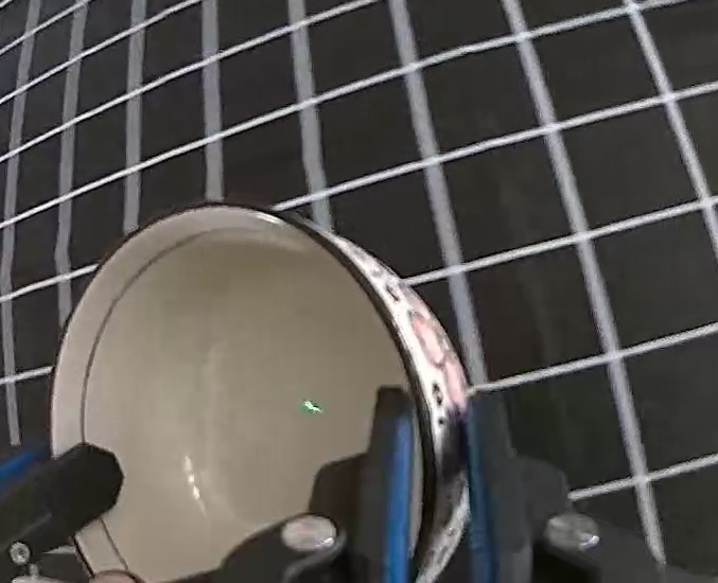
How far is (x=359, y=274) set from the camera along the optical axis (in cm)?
12.3

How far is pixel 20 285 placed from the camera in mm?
343

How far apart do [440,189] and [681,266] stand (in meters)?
0.103

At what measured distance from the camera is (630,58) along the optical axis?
9.67 inches

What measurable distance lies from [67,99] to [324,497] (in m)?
0.351

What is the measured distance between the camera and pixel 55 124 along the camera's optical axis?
35.9cm

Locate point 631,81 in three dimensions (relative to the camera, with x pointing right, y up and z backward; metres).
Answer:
(0.113, 0.088, -0.244)

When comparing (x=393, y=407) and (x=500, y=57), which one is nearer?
(x=393, y=407)

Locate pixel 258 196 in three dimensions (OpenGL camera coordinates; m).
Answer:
(-0.047, 0.043, -0.294)

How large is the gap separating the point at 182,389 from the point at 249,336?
0.024 metres

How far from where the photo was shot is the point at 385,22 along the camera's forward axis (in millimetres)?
290

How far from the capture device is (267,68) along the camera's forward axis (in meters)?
0.309

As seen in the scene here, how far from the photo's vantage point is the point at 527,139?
256 millimetres

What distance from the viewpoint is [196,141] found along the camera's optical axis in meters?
0.314

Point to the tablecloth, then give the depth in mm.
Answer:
[645,103], 240 mm

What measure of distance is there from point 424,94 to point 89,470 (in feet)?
0.680

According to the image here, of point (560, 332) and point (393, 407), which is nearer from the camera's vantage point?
point (393, 407)

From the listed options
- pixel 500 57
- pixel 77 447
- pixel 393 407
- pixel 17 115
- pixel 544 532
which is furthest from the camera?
pixel 17 115
